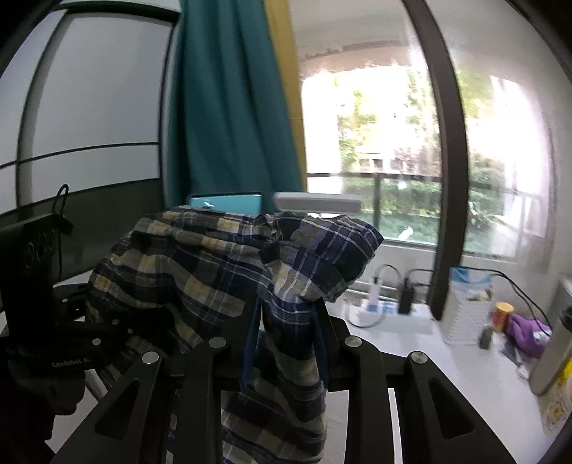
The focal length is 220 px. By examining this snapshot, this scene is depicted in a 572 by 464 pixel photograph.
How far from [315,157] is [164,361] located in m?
0.749

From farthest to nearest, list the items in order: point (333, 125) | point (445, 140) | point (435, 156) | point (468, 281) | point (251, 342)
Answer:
point (333, 125) > point (435, 156) > point (445, 140) > point (468, 281) > point (251, 342)

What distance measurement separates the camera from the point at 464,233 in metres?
0.404

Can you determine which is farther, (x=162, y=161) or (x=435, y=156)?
(x=162, y=161)

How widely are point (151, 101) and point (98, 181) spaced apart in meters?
0.364

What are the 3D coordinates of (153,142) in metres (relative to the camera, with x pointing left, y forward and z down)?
(0.472, 0.639, -0.370)

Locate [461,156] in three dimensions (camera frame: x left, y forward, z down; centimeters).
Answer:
(-42.5, 37.0, -20.9)

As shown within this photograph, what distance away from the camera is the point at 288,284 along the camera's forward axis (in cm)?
10.8

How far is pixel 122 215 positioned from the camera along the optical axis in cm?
57.8

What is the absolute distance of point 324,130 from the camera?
67.3cm

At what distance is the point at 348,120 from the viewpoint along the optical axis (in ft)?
2.060

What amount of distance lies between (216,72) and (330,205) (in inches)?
27.38

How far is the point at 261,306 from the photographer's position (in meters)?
0.114

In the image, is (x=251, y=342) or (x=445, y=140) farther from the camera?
(x=445, y=140)

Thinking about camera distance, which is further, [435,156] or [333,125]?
[333,125]

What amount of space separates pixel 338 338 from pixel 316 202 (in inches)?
13.57

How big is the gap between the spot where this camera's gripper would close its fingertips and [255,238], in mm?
44

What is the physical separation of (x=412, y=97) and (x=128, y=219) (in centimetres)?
100.6

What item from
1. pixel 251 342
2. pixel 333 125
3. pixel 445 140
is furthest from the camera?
pixel 333 125

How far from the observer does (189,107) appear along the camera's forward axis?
669mm

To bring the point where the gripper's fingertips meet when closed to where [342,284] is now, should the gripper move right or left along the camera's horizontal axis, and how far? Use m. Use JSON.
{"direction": "right", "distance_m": 0.030}

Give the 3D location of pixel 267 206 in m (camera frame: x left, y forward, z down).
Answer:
(0.047, 0.665, -0.115)

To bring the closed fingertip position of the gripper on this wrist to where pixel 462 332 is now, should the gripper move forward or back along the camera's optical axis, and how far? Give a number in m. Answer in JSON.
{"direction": "forward", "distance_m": 0.201}

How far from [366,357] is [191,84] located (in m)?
0.937

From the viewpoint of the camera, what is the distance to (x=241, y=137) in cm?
62.8

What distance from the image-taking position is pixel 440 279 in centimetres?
45.1

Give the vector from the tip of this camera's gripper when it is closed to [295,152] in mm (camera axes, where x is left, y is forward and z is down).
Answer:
(-30, 405, -271)
